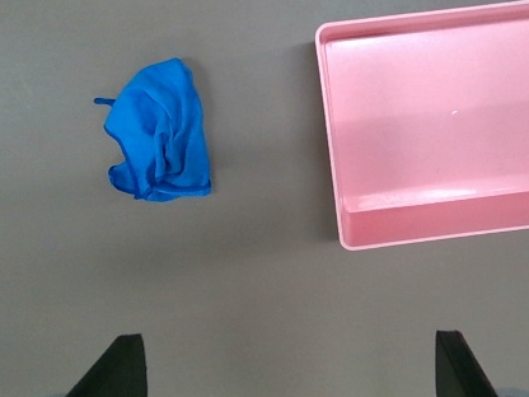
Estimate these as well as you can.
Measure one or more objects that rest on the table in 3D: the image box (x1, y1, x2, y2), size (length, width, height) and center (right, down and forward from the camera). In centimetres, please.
1. blue cloth: [94, 59, 211, 202]; [16.3, 11.8, 4.5]; [-13.2, -7.8, 60.1] cm

